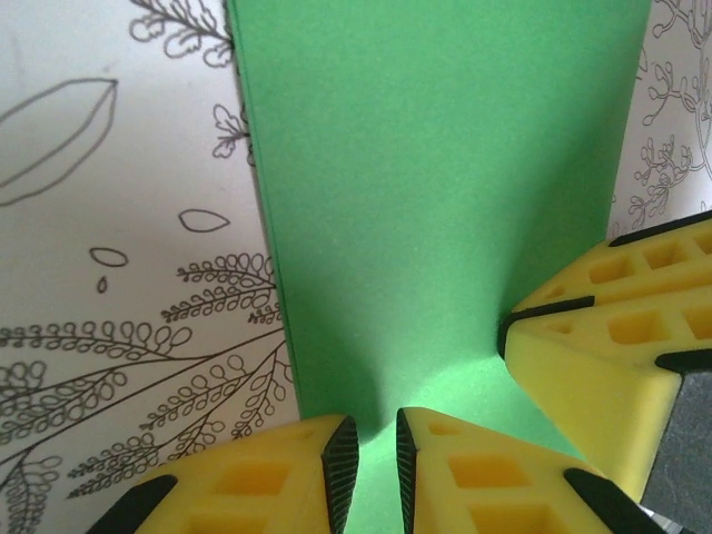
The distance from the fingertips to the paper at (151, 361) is 2 inches.
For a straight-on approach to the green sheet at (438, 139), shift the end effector 1 inch to the right and 2 inches up.
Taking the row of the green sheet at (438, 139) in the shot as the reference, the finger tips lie below it.
